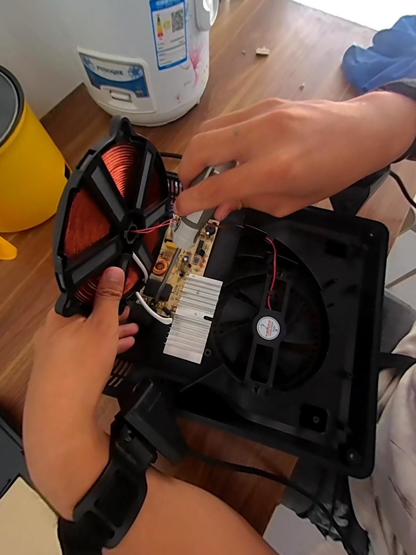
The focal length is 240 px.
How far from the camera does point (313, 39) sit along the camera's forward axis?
0.493 m

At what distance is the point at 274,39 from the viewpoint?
49.5 centimetres

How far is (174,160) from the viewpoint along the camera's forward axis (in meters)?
0.391

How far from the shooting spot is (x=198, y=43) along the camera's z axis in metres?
0.327

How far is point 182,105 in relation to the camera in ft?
1.248

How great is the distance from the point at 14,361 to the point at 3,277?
0.383 ft

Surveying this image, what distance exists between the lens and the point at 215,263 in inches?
12.70

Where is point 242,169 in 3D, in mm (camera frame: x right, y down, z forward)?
(22, -67, 148)

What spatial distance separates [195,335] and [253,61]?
0.542 metres

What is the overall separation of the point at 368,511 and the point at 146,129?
68.6 centimetres

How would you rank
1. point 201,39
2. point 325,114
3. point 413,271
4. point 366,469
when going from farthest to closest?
1. point 413,271
2. point 201,39
3. point 366,469
4. point 325,114

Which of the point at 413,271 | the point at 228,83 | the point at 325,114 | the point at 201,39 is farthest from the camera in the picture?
the point at 413,271

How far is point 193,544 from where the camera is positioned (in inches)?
6.45

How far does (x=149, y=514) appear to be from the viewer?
160 millimetres

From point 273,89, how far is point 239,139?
420 millimetres

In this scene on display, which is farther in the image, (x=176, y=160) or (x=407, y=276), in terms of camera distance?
(x=407, y=276)

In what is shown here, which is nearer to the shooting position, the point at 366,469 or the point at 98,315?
the point at 98,315

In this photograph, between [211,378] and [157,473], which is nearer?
[157,473]

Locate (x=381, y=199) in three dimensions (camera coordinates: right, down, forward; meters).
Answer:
(0.264, -0.119, 0.363)

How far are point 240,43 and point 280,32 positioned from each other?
9.8cm

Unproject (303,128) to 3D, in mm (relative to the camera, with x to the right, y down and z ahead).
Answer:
(56, -88, 140)

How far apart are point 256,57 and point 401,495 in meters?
0.698

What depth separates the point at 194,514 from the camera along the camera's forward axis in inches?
7.12
